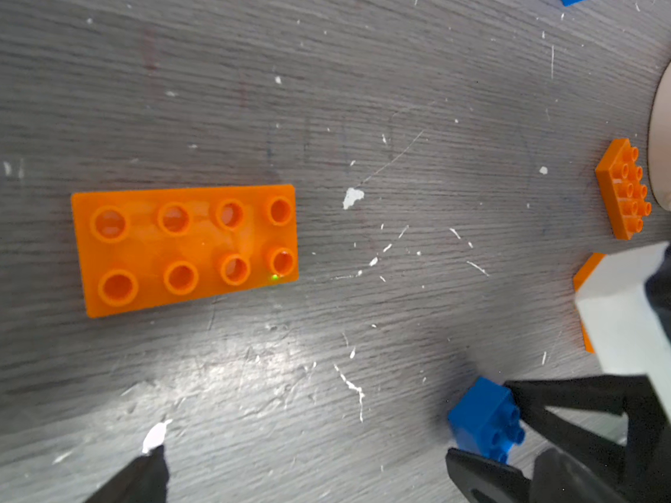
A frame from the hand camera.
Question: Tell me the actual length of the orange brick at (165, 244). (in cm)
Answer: 6.2 cm

